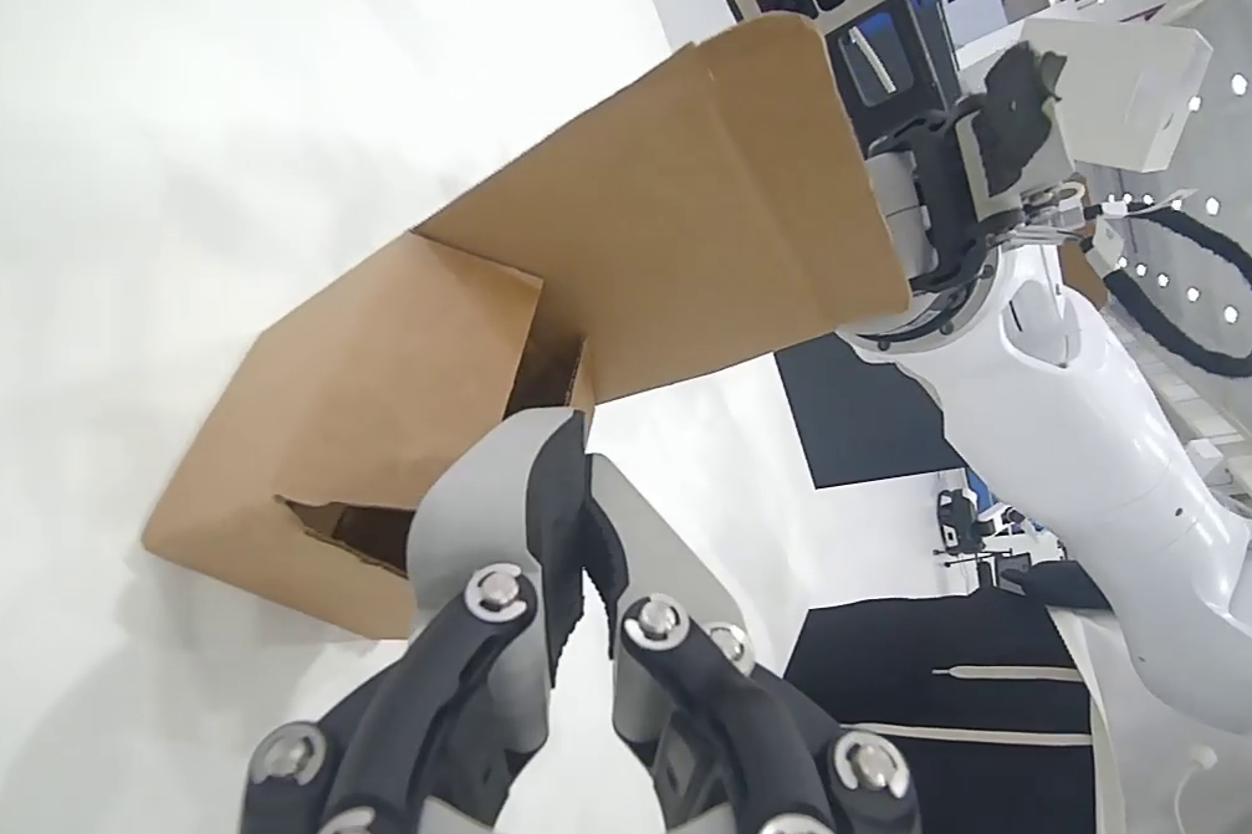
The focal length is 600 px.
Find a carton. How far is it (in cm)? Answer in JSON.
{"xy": [700, 223], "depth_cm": 13.2}
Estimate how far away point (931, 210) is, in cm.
15.8
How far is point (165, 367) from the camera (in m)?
0.17
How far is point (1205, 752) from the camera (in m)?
0.50
